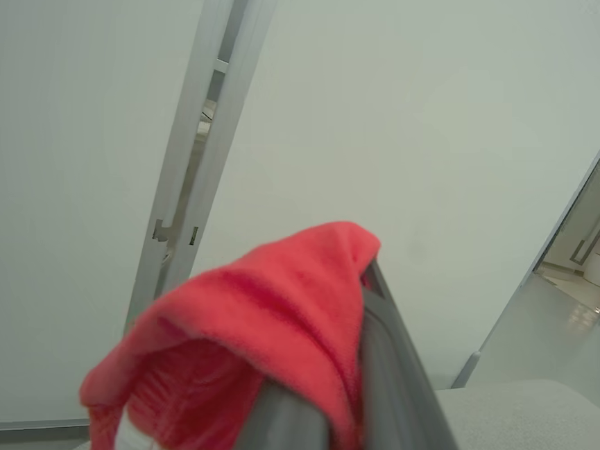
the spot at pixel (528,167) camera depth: 81.5 centimeters
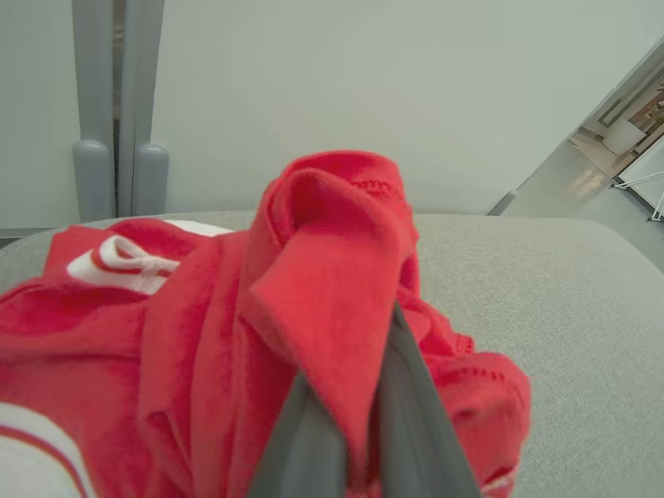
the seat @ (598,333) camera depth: 36.7 centimeters
